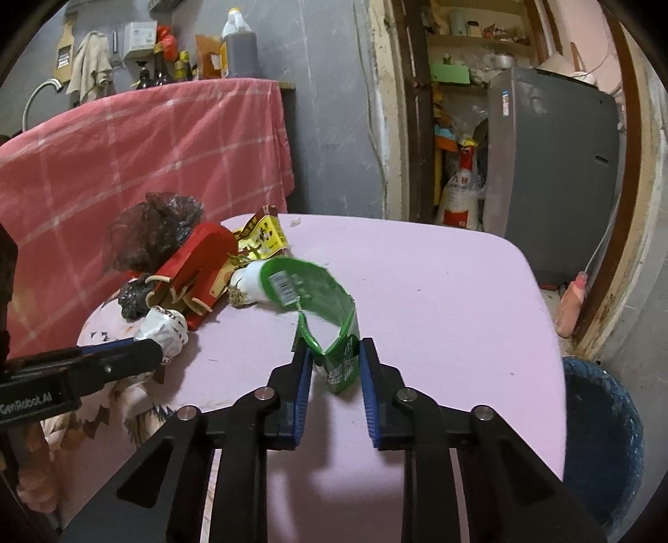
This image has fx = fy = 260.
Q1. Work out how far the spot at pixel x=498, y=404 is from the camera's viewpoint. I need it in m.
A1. It's about 0.102 meters away.

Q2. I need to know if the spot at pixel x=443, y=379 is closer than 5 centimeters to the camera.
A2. no

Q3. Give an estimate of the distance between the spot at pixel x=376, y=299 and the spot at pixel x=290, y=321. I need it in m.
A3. My estimate is 0.066 meters.

